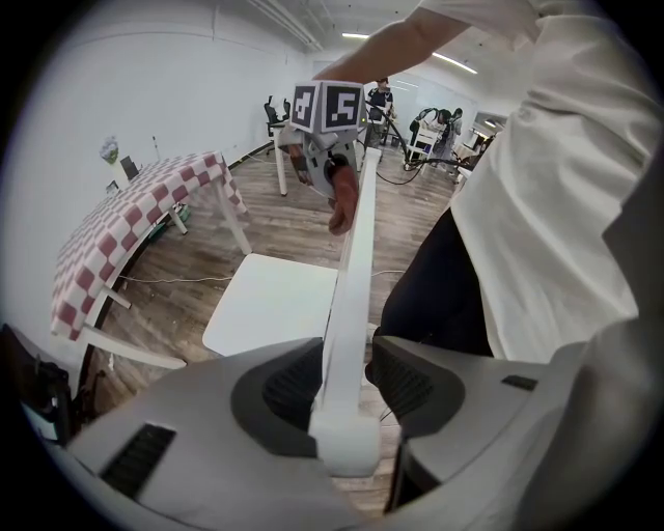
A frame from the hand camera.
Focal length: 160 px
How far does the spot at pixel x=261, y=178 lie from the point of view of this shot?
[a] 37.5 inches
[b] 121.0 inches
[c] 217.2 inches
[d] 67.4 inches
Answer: d
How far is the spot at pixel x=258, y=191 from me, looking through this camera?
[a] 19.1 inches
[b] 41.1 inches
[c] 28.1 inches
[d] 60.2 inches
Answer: d
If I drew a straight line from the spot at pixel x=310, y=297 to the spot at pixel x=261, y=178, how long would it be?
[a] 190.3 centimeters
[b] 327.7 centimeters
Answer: a
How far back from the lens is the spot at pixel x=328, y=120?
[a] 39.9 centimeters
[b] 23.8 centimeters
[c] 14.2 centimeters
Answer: c
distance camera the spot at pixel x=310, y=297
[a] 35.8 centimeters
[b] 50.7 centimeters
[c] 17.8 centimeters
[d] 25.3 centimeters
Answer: b
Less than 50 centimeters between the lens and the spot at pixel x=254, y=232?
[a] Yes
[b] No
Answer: b
